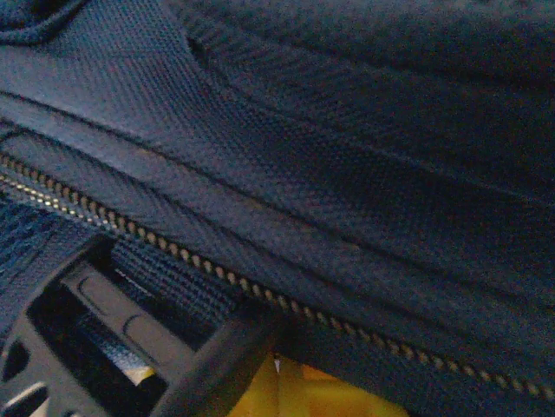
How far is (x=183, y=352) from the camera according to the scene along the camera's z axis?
70 millimetres

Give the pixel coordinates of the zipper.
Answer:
(173, 252)

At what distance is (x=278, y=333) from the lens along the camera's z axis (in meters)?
0.078
